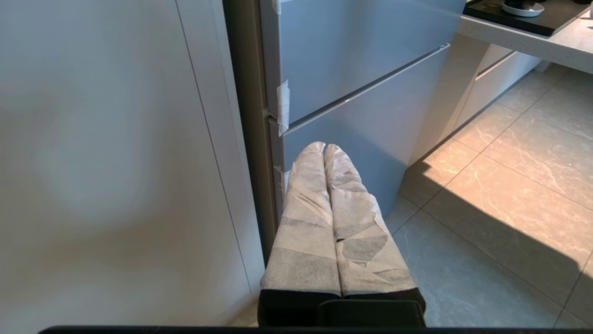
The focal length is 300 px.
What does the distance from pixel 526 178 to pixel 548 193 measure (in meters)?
0.120

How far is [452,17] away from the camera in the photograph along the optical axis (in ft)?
2.557

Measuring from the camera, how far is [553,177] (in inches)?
64.16

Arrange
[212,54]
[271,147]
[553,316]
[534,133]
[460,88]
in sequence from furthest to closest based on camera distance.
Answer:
[534,133], [460,88], [553,316], [271,147], [212,54]

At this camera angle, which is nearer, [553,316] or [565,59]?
[565,59]

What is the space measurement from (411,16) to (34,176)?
28.68 inches

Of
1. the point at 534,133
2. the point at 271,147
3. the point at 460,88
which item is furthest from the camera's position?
the point at 534,133

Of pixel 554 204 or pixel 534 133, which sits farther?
pixel 534 133

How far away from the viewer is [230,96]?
0.552 meters

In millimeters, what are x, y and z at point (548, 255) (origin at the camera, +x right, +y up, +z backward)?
(1094, -373, -1300)

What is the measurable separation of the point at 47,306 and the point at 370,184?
87.4cm

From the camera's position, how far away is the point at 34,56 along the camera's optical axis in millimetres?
334

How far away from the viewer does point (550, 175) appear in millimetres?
1641

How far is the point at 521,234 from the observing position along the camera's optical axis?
54.15 inches

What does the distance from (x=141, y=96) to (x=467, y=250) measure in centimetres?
138.9

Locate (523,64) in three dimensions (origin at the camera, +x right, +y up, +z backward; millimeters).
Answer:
(1522, 702, -2012)

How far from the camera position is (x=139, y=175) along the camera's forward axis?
507 mm

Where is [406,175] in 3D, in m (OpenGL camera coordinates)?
(0.595, -0.029, -1.636)

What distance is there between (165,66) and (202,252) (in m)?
0.476

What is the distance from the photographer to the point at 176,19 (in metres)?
0.414

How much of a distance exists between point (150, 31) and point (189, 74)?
0.273ft

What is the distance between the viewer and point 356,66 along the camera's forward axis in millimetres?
618

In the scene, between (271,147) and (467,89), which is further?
(467,89)
